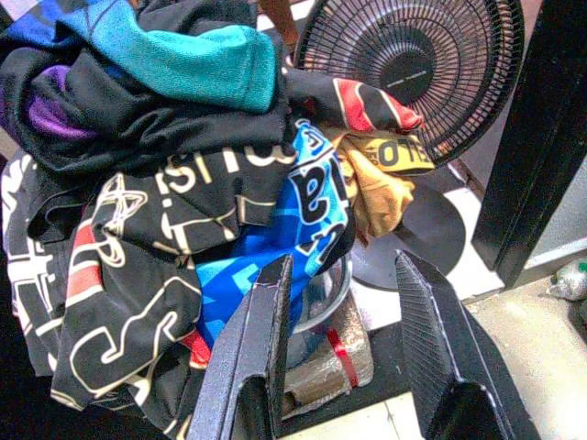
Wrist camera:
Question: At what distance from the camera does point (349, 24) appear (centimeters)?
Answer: Around 51.1 centimeters.

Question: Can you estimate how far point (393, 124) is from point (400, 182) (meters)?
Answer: Around 0.056 meters.

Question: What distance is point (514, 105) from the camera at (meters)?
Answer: Around 0.578 meters.

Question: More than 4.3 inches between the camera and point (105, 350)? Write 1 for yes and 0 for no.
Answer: 1

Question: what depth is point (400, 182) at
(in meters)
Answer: Around 0.334 meters.

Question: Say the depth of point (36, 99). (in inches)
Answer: Around 9.1 inches.

